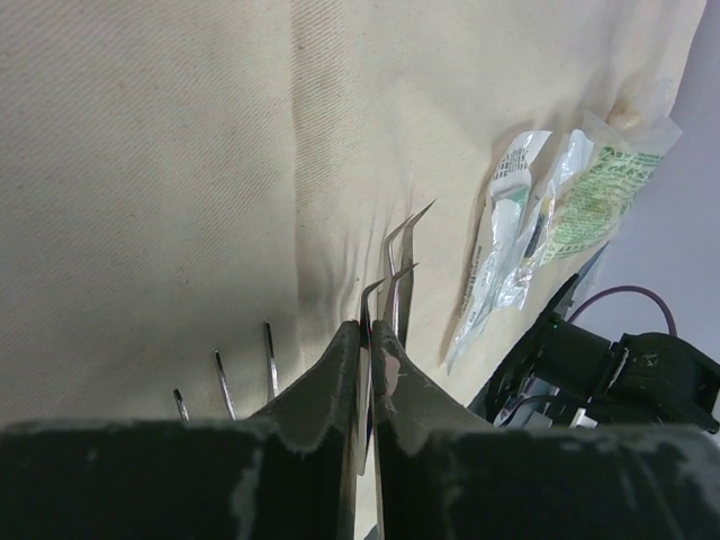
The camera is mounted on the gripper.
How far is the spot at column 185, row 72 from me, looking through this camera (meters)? 0.083 meters or so.
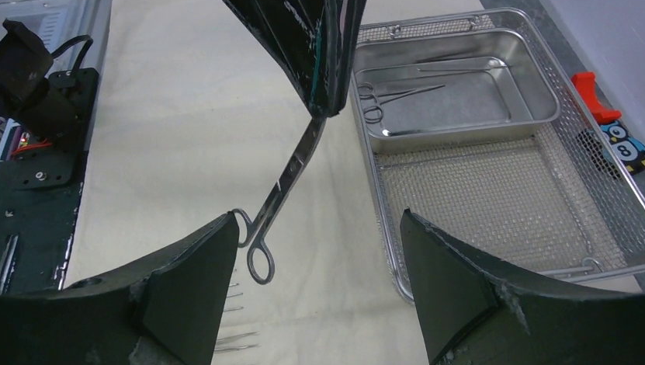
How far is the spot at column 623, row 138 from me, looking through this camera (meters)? 0.406 meters or so.
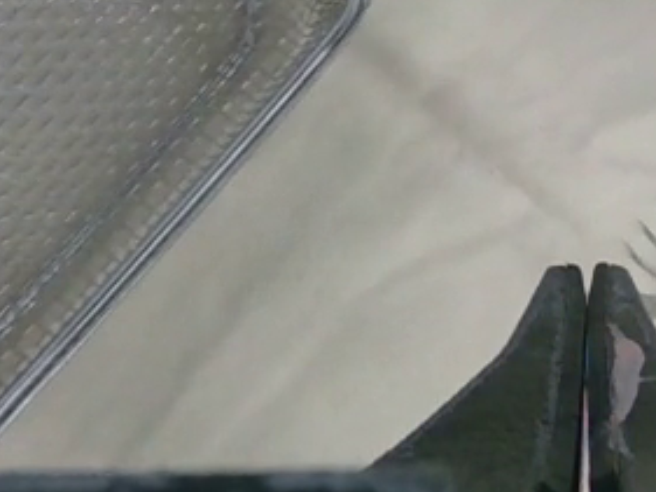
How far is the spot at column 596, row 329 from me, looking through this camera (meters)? 0.110 meters or so.
